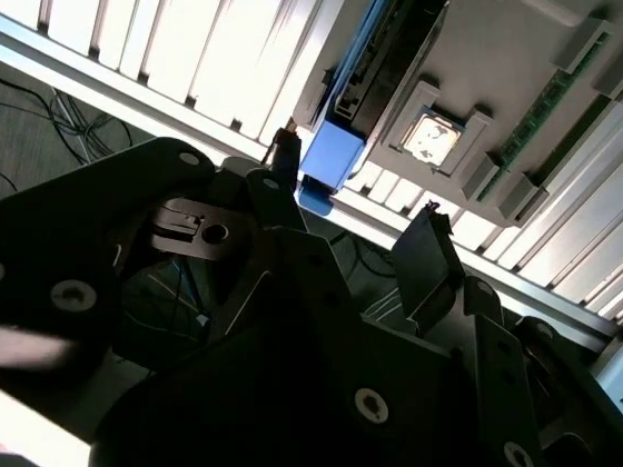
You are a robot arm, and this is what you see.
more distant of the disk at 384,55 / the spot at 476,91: the spot at 476,91
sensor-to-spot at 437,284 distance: 12.8 cm
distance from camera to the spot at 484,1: 28.1 cm
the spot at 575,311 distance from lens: 41.0 cm
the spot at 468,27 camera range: 29.0 cm
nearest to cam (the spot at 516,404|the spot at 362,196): the spot at 516,404
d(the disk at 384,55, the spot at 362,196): 20.7 cm
